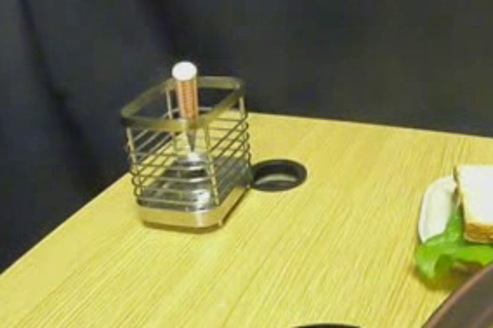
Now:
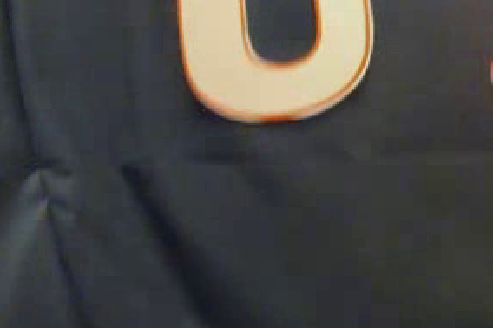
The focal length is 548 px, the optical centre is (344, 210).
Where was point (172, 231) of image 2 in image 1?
out of view
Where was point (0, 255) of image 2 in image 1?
out of view
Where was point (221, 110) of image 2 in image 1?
out of view
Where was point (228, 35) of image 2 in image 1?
out of view
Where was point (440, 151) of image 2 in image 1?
out of view
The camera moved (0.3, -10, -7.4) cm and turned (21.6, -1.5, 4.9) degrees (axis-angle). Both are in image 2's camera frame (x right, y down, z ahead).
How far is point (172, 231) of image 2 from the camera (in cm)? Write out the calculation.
In image 1: out of view, so can't triangulate
Depth ≈ 70.9 cm
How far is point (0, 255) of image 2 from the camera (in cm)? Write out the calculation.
In image 1: out of view, so can't triangulate
Depth ≈ 58.1 cm
